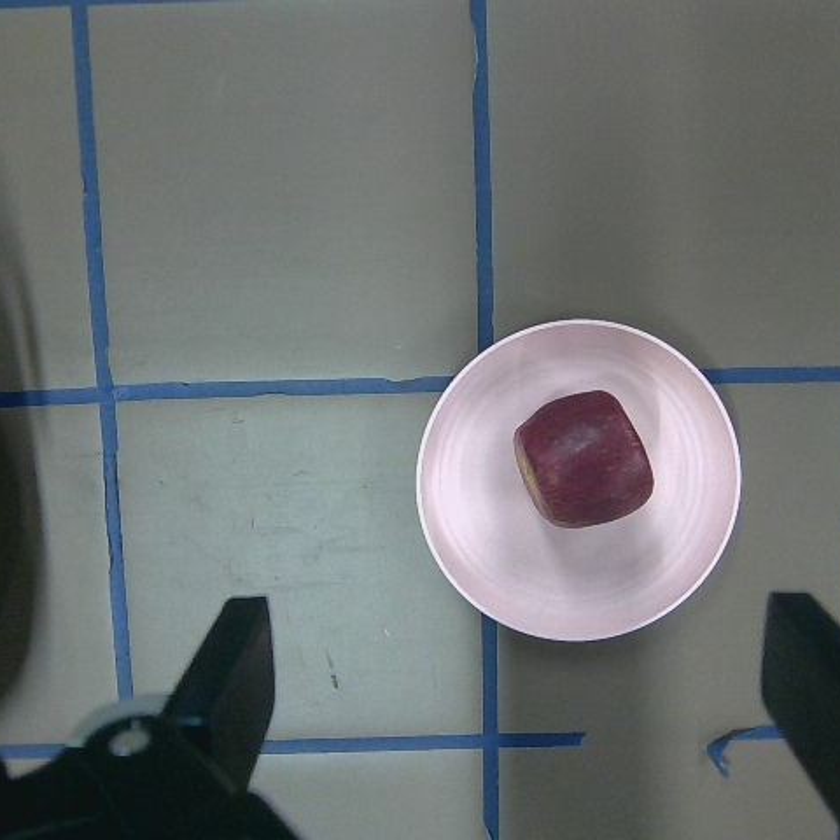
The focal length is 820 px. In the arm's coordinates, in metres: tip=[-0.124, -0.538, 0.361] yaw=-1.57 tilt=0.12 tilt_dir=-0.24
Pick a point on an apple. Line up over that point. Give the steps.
Apple: at (580, 450)
Going straight down, the gripper lands at: (472, 430)
Offset right in the picture ≈ 0.056 m
Offset up in the picture ≈ -0.004 m
Picture right, in the arm's axes = (cos(yaw), sin(yaw)) = (cos(-1.57), sin(-1.57)) = (0.001, -1.000)
Picture up, in the arm's axes = (-sin(yaw), cos(yaw)) = (1.000, 0.001)
Move = offset right × picture right + offset up × picture up = 0.056 × (0.001, -1.000) + (-0.004) × (1.000, 0.001) = (-0.004, -0.056) m
Goal = tip + move = (-0.124, -0.538) + (-0.004, -0.056) = (-0.128, -0.594) m
Distance to move = √((-0.004)² + (-0.056)²) = 0.056 m
Lined up to begin with (within 0.02 m)? 0.056 ≥ 0.02, so no
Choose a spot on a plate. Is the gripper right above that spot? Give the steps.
Plate: at (601, 581)
Going straight down, the gripper lands at: (472, 430)
Offset right in the picture ≈ 0.081 m
Offset up in the picture ≈ -0.098 m
Picture right, in the arm's axes = (cos(yaw), sin(yaw)) = (cos(-1.57), sin(-1.57)) = (0.001, -1.000)
Picture up, in the arm's axes = (-sin(yaw), cos(yaw)) = (1.000, 0.001)
Move = offset right × picture right + offset up × picture up = 0.081 × (0.001, -1.000) + (-0.098) × (1.000, 0.001) = (-0.098, -0.081) m
Goal = tip + move = (-0.124, -0.538) + (-0.098, -0.081) = (-0.222, -0.619) m
Distance to move = √((-0.098)² + (-0.081)²) = 0.127 m
Lined up (within 0.02 m)? 0.127 ≥ 0.02, so no
